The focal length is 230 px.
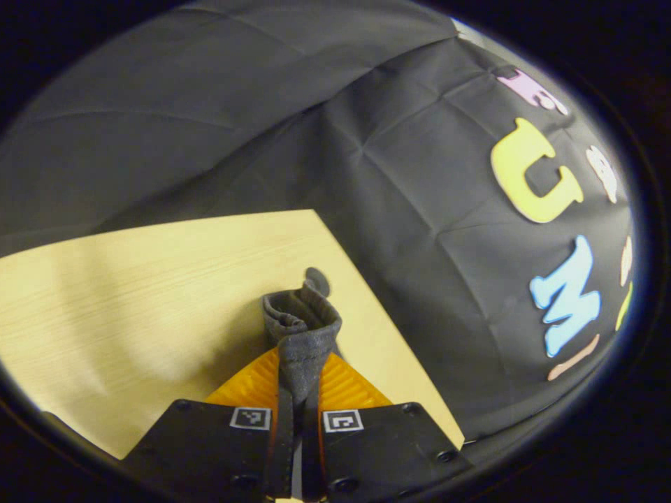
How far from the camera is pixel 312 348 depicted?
10.5cm

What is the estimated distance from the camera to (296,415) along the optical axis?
6.6 cm

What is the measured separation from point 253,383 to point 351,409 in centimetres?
4.6

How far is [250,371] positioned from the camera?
0.091 m

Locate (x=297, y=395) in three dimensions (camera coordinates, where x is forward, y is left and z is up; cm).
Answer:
(7.7, 1.3, -7.0)

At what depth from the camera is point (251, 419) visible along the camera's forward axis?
0.167ft

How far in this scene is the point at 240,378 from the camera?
0.082 metres

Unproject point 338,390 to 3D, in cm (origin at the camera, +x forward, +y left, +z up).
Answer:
(8.2, -0.4, -7.0)

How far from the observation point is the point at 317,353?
0.105 metres

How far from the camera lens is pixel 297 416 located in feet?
0.216

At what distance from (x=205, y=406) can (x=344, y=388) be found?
60mm

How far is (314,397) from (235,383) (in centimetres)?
3.7

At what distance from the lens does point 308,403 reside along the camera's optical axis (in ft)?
0.235

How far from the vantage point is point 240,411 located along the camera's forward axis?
0.178 ft

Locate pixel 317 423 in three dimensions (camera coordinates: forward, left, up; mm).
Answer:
(60, 3, -72)
